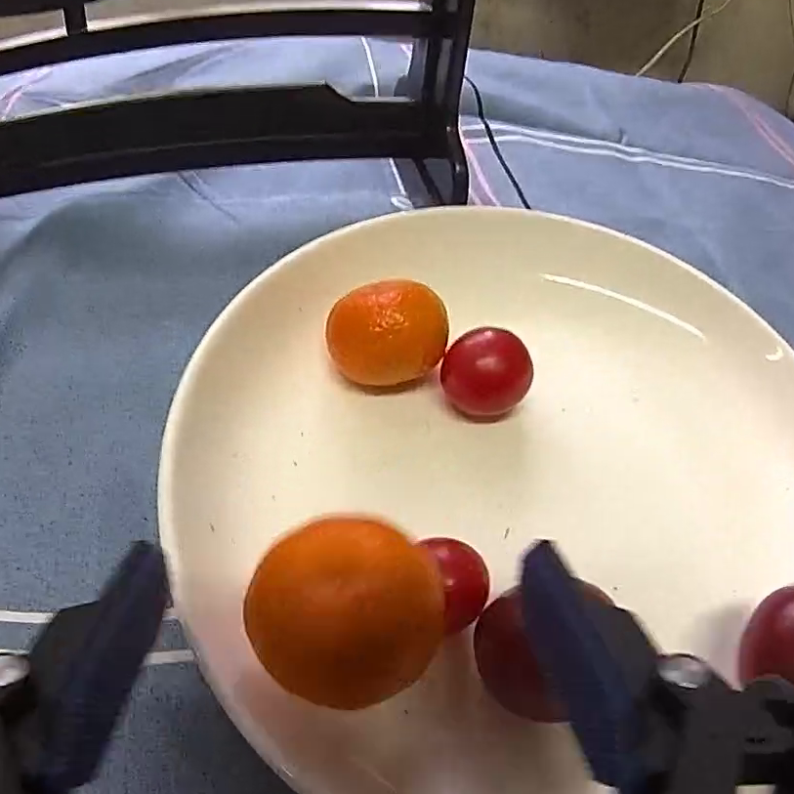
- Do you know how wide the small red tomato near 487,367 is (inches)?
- ~1.3 in
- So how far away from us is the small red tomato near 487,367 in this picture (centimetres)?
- ~19.8 cm
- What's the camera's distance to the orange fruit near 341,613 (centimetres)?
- ~11.0 cm
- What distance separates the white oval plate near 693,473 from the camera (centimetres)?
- ~20.0 cm
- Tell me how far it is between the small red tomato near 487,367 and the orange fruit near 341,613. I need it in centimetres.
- ~11.3 cm
